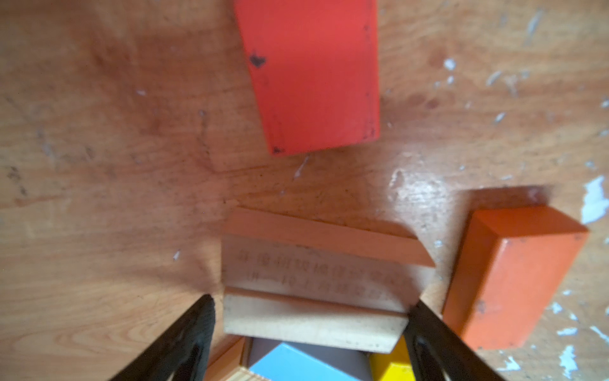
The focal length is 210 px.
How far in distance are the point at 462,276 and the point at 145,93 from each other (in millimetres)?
131

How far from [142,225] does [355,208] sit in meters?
0.09

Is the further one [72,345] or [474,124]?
[72,345]

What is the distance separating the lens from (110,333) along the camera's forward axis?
0.12 metres

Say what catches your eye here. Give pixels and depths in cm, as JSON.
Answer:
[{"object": "printed plank", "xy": [316, 277], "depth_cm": 7.6}]

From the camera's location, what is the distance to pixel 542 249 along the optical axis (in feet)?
0.23

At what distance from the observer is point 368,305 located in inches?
3.19

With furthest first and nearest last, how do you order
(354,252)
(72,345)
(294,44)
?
1. (72,345)
2. (354,252)
3. (294,44)

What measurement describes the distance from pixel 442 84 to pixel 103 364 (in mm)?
221

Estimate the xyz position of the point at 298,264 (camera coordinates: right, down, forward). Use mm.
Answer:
(-3, 26, 73)

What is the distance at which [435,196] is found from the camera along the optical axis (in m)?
0.08

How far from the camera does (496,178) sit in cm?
7.4

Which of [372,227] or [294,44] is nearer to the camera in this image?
[294,44]

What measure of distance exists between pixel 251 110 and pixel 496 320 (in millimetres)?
120

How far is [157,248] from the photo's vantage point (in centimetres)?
9.1

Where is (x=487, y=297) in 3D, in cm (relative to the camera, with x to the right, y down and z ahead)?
(6.7, 4.0, 8.0)

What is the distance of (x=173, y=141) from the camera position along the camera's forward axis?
71 millimetres

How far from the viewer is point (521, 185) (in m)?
0.07
